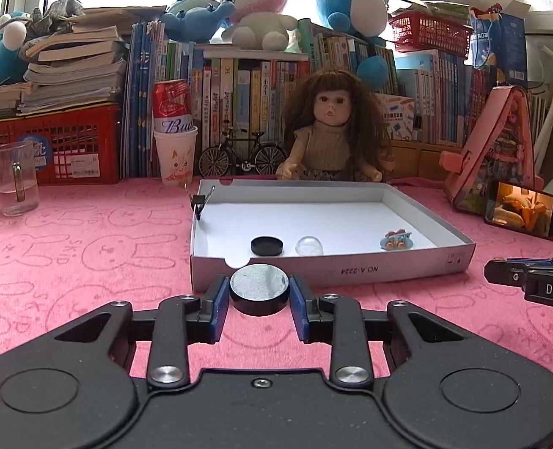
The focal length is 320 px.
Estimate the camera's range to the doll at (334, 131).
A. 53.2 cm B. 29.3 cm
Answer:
A
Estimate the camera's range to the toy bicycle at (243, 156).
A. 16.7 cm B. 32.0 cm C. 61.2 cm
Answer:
C
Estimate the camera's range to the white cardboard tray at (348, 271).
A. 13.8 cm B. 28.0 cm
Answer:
B
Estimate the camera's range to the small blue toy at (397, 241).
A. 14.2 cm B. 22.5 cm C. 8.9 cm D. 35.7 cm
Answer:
D
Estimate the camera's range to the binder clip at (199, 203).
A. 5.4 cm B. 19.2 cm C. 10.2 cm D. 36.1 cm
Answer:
D
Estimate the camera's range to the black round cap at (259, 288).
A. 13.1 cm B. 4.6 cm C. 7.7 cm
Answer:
A
